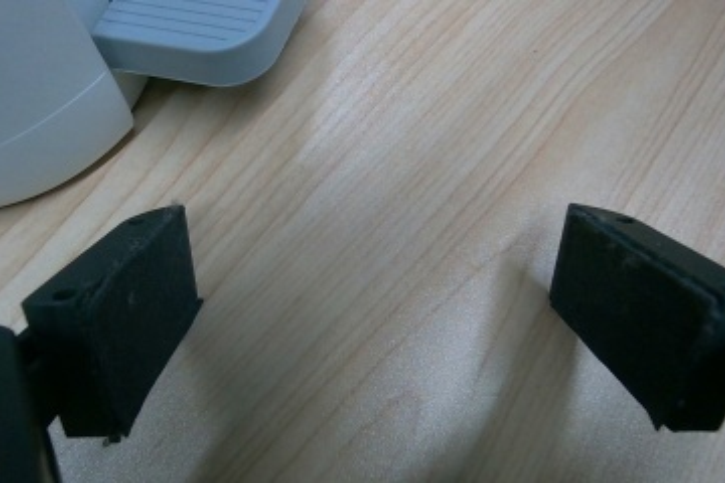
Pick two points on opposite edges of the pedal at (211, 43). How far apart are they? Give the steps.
Real size ≈ 3.9 cm
Endpoints: (97, 43), (284, 43)
Size in the image = 284 - 97 = 187 px
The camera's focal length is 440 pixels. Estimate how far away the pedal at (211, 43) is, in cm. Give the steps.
Depth = focal length · real size / size in the image = 440 · 3.9 / 187 = 9.2 cm
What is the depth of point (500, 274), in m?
0.10
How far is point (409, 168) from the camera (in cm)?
11.4
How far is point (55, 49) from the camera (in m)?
0.08
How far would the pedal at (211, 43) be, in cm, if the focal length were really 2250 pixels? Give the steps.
Depth = focal length · real size / size in the image = 2250 · 3.9 / 187 = 46.9 cm
